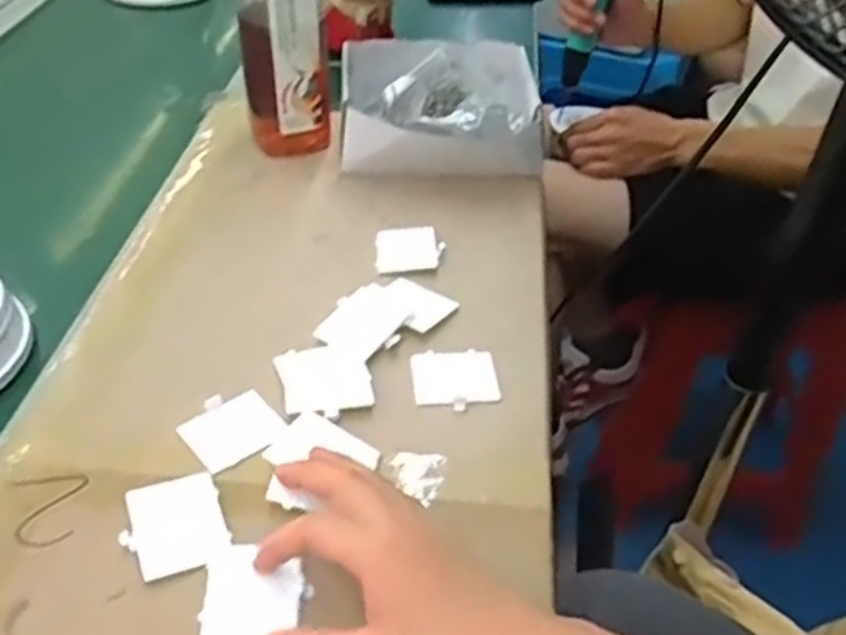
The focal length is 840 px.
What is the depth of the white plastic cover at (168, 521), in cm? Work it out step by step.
Endpoints: (119, 542), (222, 511)
Actual span ≈ 6.0 cm
Span in the image = √((222 - 119)² + (542 - 511)²) = 108 px
Distance = focal length × actual span / span in the image = 840 × 6.0 / 108 = 46.7 cm
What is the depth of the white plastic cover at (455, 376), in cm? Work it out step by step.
Endpoints: (412, 380), (498, 380)
Actual span ≈ 5.9 cm
Span in the image = 498 - 412 = 86 px
Distance = focal length × actual span / span in the image = 840 × 5.9 / 86 = 57.6 cm
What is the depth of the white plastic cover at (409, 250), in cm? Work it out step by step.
Endpoints: (375, 251), (445, 246)
Actual span ≈ 5.8 cm
Span in the image = √((445 - 375)² + (251 - 246)²) = 70 px
Distance = focal length × actual span / span in the image = 840 × 5.8 / 70 = 69.6 cm
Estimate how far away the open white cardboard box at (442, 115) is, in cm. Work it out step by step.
Endpoints: (342, 101), (541, 102)
Actual span ≈ 19.9 cm
Span in the image = √((541 - 342)² + (102 - 101)²) = 199 px
Distance = focal length × actual span / span in the image = 840 × 19.9 / 199 = 84.0 cm
